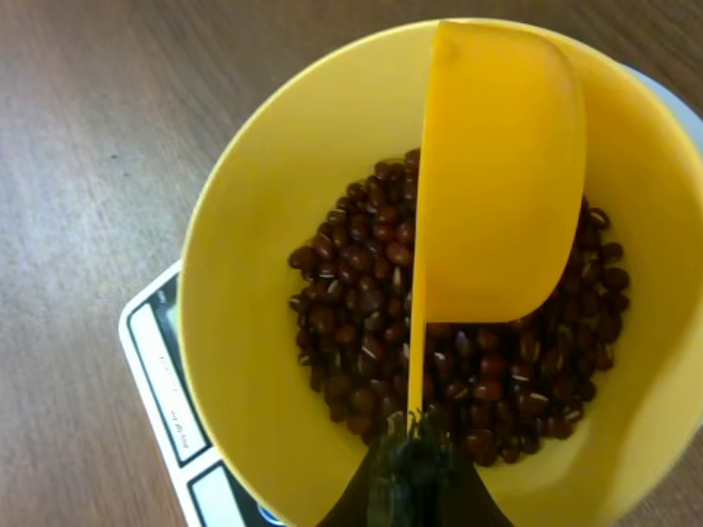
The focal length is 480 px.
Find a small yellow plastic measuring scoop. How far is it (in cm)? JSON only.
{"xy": [503, 161], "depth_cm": 9.3}
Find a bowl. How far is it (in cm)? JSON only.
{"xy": [340, 122], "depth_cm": 13.7}
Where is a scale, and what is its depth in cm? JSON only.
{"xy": [218, 505], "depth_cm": 16.8}
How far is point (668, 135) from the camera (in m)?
0.100
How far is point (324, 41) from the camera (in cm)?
23.1
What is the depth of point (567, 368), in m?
0.126
